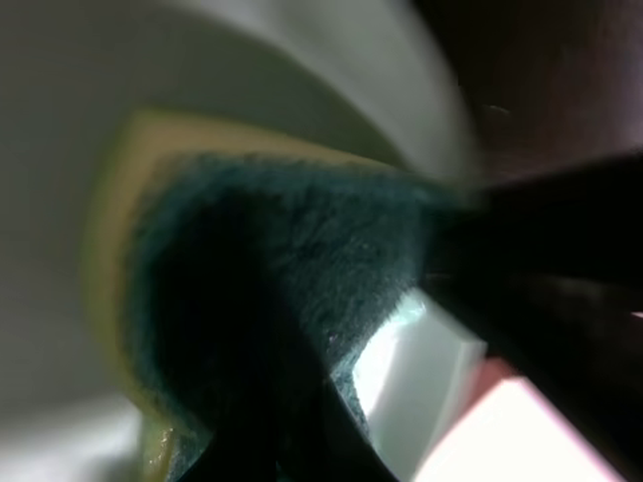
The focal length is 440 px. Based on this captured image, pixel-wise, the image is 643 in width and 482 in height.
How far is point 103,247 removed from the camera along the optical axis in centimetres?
7.5

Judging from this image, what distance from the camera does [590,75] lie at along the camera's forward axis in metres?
0.12

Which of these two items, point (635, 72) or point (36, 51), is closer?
point (36, 51)

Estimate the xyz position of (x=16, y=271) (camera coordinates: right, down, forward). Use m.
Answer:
(-0.051, 0.005, 0.069)

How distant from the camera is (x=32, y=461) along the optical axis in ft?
0.27

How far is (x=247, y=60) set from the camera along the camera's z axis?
82 mm

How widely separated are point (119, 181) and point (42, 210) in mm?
13

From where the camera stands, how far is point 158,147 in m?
0.08

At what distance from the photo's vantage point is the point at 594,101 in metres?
0.12

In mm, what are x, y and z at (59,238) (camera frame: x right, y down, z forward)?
(-45, 0, 71)

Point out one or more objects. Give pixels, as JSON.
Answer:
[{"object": "sponge", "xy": [300, 255]}]

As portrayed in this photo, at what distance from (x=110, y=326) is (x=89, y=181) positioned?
2.8 centimetres

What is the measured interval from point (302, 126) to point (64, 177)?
0.05 metres

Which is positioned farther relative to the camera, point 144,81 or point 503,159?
point 503,159

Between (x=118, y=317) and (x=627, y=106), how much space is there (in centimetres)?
13.4

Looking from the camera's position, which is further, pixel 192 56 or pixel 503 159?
pixel 503 159

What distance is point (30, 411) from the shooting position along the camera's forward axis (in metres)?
0.08

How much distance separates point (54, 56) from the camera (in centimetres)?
6.3
